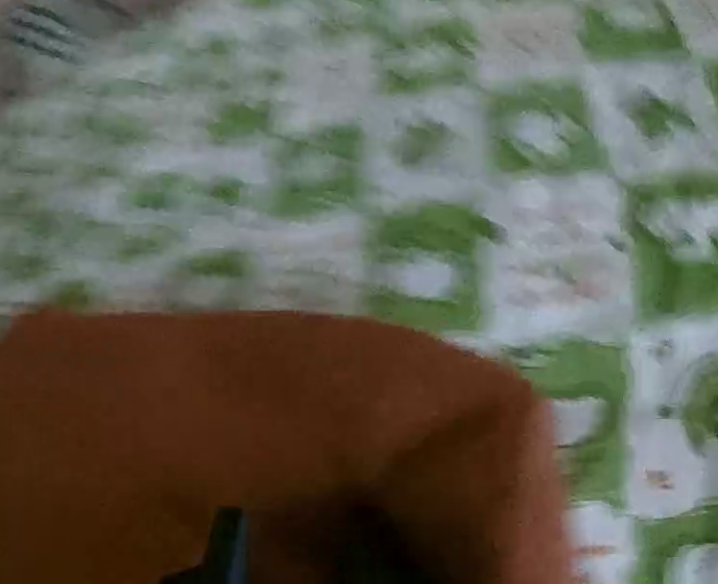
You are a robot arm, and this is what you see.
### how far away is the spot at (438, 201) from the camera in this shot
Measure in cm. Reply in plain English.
The camera is 18.7 centimeters from the spot at (438, 201).

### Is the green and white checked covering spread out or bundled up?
It is spread out over the surface.

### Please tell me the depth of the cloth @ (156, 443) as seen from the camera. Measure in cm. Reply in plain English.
I'd estimate 14.8 centimeters.

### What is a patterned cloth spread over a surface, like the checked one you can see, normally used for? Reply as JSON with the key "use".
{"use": "covering and protecting a surface"}

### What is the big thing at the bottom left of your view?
A rust-brown cloth

